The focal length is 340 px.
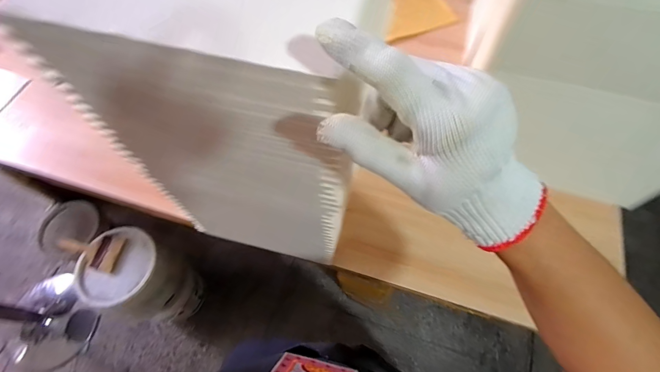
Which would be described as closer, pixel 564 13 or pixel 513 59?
pixel 564 13

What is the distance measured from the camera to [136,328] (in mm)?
1397

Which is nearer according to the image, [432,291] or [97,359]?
[432,291]

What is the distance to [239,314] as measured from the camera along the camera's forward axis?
1.428 meters

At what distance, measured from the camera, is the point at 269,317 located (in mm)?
1425

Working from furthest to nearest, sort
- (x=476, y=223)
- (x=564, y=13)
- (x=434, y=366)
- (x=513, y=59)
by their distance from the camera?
(x=434, y=366)
(x=513, y=59)
(x=564, y=13)
(x=476, y=223)

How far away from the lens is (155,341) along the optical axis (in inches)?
54.34

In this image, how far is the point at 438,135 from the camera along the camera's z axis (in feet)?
0.581

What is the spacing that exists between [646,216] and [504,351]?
78.5cm

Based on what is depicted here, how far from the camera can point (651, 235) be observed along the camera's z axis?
136.5 cm

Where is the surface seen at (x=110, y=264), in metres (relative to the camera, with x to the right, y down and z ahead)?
(-0.675, 0.240, 1.045)

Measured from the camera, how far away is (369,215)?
75.5 centimetres

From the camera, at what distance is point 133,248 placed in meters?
1.072

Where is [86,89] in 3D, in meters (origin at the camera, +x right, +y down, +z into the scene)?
(-0.242, -0.096, 0.338)

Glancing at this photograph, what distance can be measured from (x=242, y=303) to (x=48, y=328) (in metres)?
0.753

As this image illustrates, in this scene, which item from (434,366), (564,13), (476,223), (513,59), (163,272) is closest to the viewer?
(476,223)

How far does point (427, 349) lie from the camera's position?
1.326 meters

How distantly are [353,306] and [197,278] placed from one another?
636 mm

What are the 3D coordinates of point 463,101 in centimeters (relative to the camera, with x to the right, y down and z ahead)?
(6.9, -4.4, 17.5)

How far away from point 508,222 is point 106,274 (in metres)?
1.175

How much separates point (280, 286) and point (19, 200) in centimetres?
144.5

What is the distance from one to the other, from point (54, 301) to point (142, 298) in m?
0.716

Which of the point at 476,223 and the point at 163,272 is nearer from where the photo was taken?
the point at 476,223
